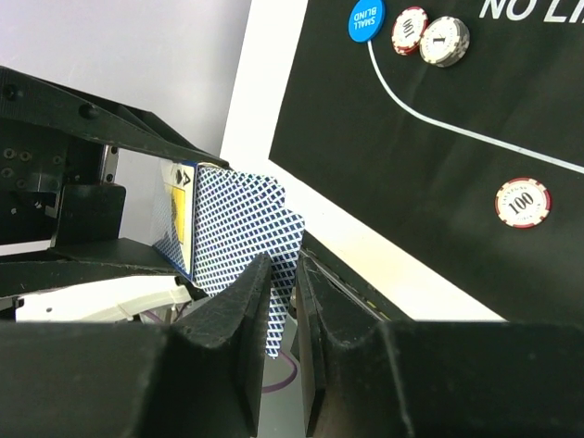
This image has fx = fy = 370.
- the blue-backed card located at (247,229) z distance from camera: 15.7 cm
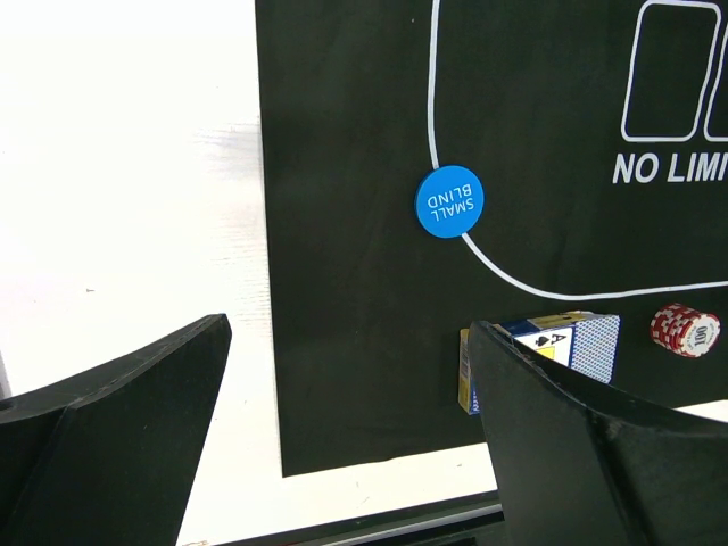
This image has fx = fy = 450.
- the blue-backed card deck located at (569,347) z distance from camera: 35.4 cm
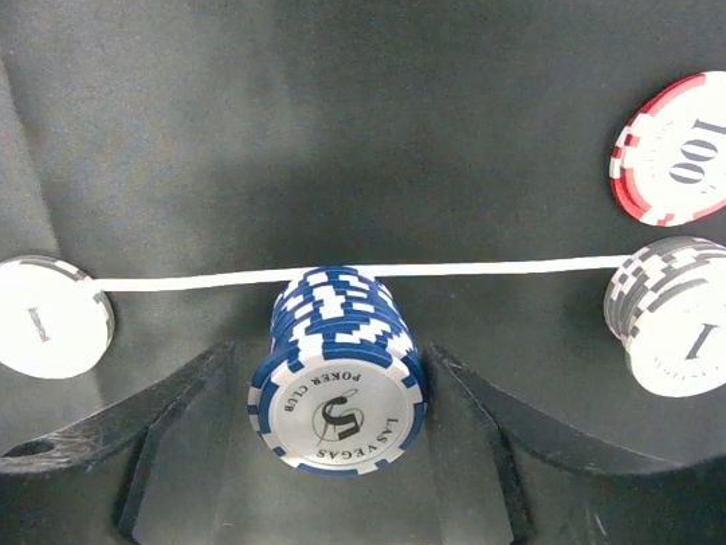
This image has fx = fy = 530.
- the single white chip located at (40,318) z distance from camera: 15.0 cm
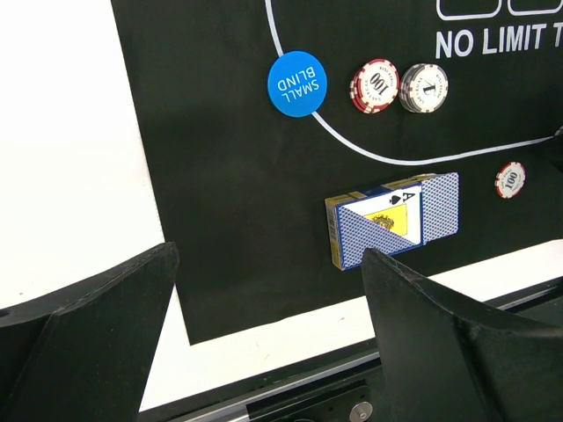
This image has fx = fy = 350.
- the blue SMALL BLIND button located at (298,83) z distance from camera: 27.5 cm
